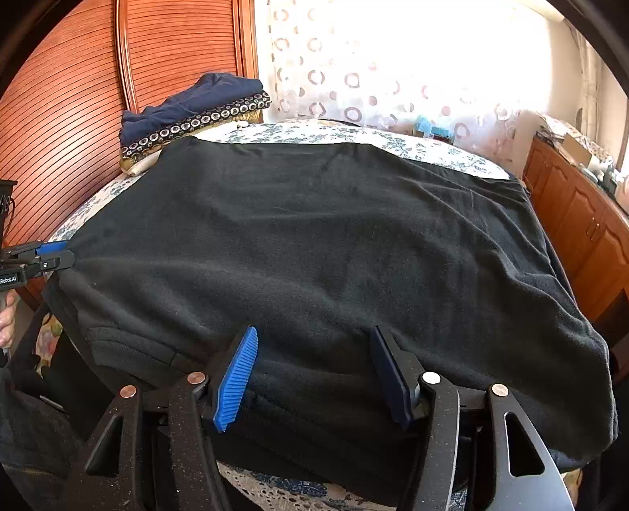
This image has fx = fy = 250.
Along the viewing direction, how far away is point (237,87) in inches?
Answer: It's roughly 14.1 inches from the lens.
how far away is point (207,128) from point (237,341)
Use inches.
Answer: roughly 17.0 inches
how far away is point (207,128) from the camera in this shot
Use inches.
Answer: Its depth is about 15.2 inches.
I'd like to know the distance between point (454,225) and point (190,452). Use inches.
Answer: Roughly 8.7 inches in a straight line.
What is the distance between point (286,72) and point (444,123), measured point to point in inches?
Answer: Looks like 57.3 inches.
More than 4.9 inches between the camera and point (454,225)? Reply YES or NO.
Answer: YES.
